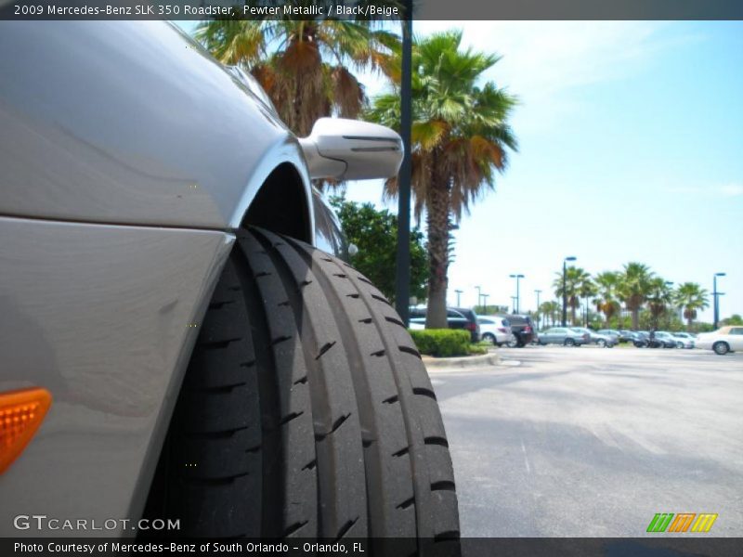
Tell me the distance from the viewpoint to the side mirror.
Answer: 236 centimetres.
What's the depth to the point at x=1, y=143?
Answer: 203 centimetres.
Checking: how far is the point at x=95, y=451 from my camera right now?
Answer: 203 centimetres.
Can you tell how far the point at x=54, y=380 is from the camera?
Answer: 202 centimetres.
